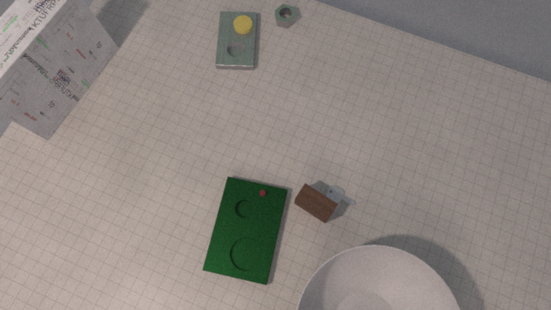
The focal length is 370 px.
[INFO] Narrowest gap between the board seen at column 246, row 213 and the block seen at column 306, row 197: 1.3 cm
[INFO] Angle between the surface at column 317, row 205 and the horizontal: 0 deg
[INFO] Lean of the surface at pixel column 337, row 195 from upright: 89 deg
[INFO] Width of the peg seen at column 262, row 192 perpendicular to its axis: 0.8 cm
